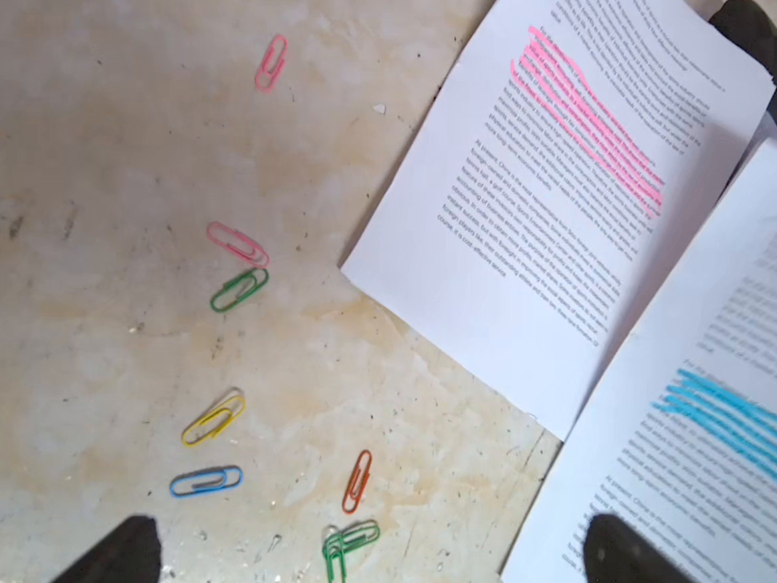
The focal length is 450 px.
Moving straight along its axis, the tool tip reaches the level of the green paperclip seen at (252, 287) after 11.7 cm.
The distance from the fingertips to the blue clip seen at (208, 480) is 11.8 cm.
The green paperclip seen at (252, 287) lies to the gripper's left.
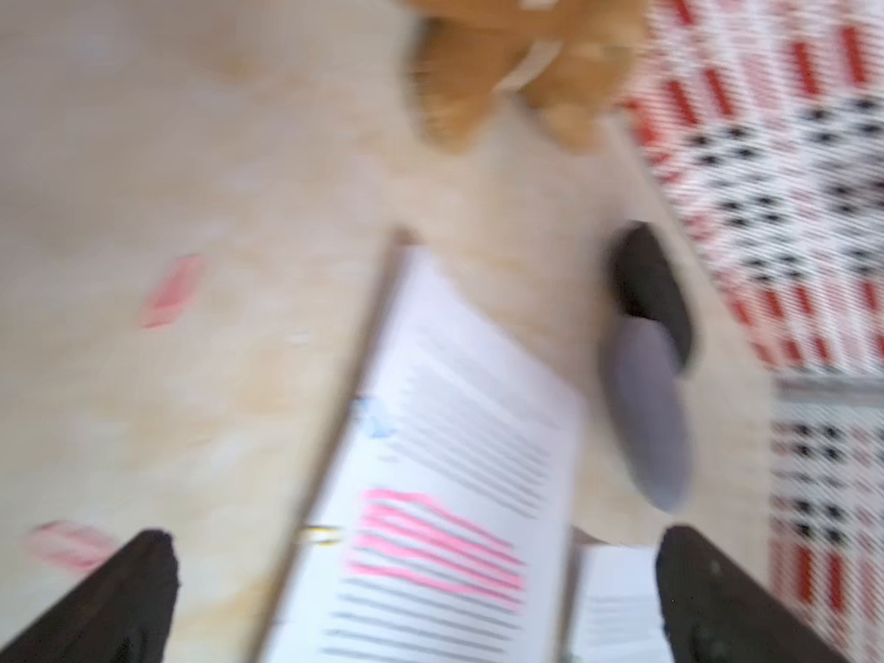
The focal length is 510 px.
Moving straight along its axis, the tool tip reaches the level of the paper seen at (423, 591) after 10.1 cm.
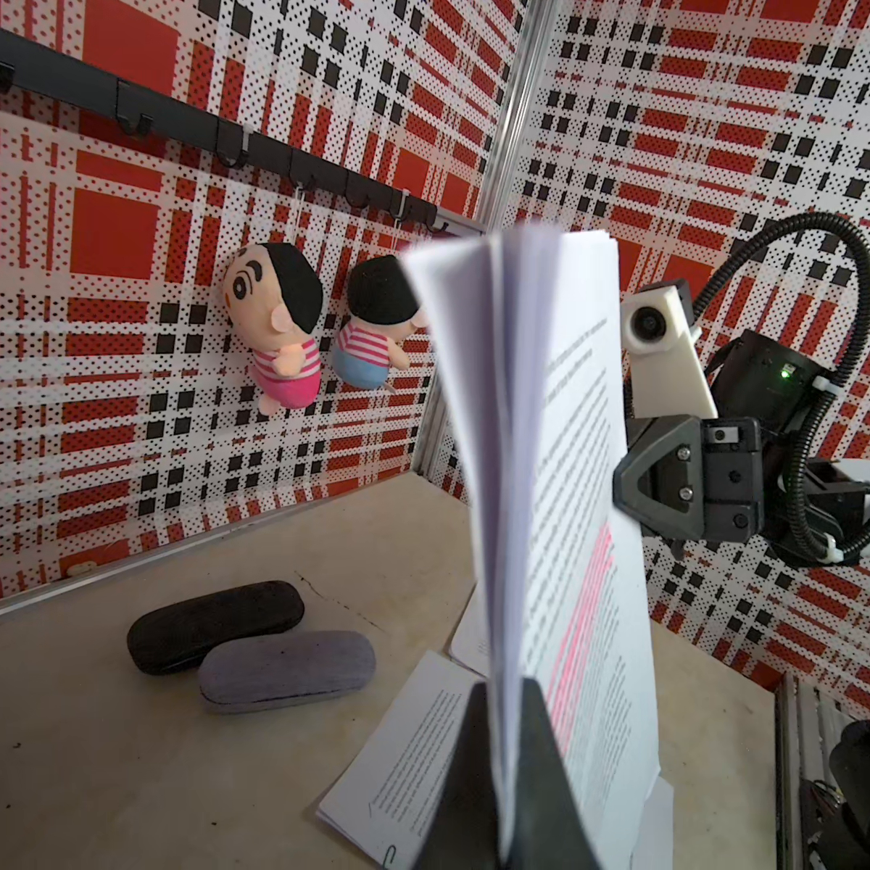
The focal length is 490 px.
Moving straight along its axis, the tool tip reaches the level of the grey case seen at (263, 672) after 24.7 cm.
